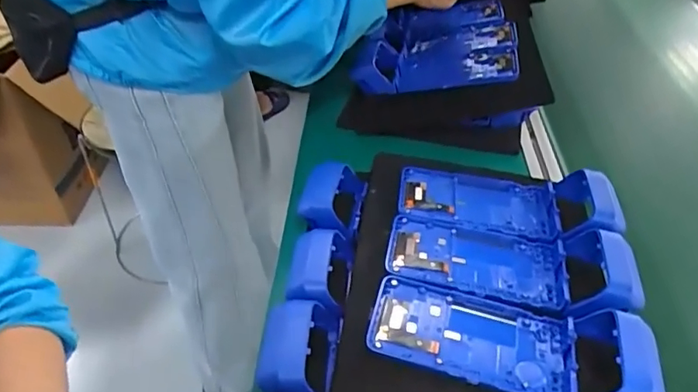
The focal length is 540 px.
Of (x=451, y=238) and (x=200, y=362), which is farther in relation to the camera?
(x=200, y=362)

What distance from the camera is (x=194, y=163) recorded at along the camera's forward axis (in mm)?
845

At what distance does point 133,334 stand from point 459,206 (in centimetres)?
120.9

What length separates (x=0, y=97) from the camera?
137.0 centimetres

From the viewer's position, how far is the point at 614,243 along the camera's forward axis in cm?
49.4

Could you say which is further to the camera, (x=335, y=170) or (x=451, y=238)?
(x=335, y=170)

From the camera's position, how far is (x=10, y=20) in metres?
0.73

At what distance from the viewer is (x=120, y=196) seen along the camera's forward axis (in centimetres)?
153.9

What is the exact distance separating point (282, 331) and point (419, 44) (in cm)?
57.4

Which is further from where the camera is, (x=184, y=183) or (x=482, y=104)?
(x=184, y=183)

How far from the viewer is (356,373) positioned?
427mm

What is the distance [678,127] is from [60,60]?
1.24 metres

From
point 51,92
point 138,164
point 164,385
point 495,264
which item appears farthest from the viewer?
point 164,385

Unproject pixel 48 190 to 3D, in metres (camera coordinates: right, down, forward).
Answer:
(-0.893, -0.017, 1.593)

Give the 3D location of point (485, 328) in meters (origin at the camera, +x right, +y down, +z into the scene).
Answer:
(0.119, 0.115, 0.468)

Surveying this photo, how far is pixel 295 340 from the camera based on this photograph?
0.44 metres

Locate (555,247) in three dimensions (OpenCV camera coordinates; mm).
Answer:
(205, 51, 532)

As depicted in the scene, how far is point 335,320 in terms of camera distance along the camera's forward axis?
49.0 cm

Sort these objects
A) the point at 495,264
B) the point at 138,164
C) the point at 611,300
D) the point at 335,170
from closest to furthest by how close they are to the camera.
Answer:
1. the point at 611,300
2. the point at 495,264
3. the point at 335,170
4. the point at 138,164

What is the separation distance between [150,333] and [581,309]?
1.30m

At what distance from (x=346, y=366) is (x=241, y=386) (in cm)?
76.7

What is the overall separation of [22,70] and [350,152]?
3.093 ft

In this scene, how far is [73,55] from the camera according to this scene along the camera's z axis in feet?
2.37
